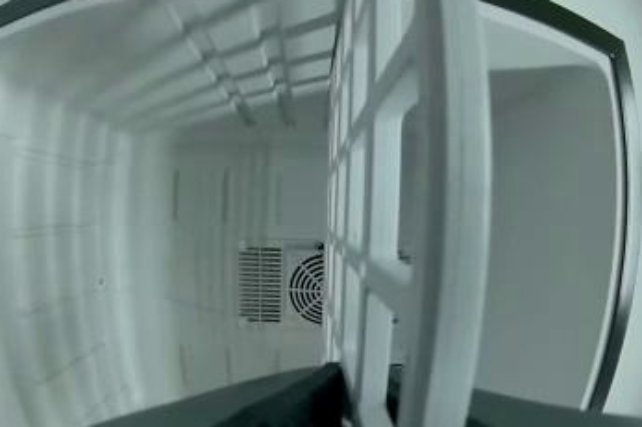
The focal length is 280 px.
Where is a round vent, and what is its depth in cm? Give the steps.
Location: (308, 280)
Edge pixels: (306, 259), (306, 318)
Span in the image = 318 - 259 = 59 px
Real span ≈ 6.9 cm
Distance = focal length * real span / span in the image = 280 * 6.9 / 59 = 32.7 cm
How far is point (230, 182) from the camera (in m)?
0.299
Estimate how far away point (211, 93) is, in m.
0.196
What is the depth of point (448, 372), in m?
0.042
